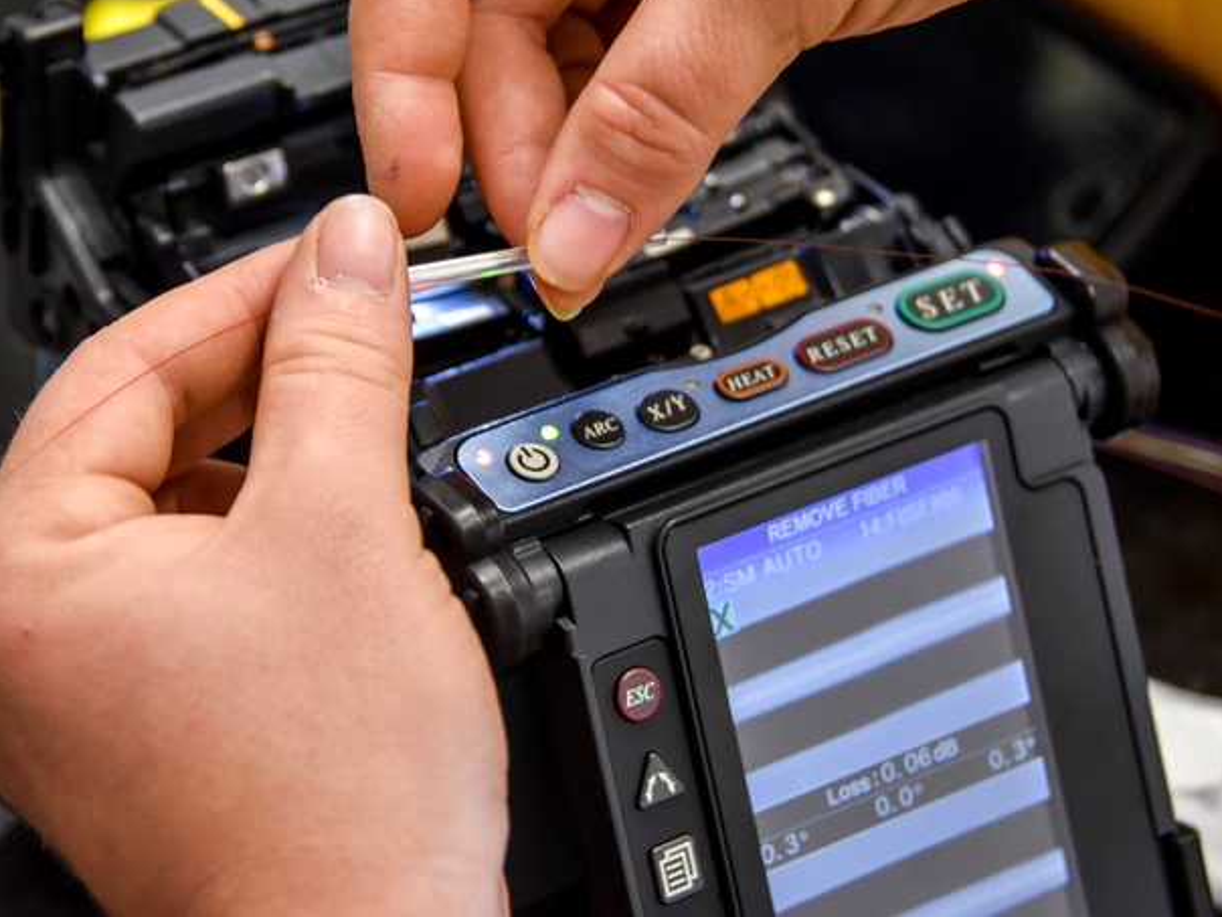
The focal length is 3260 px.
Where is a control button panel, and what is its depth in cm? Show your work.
Position in the image: (753, 379)
Opposite edges: (470, 476), (1036, 278)
Size in pixels = sqrt((1036 - 470)**2 + (476 - 278)**2) = 600 px
Real size ~ 11.4 cm
Distance from the camera = focal length * real size / size in pixels = 3260 * 11.4 / 600 = 61.9 cm
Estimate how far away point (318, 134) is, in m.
0.671
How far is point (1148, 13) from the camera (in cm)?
80.4
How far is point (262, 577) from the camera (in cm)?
57.2
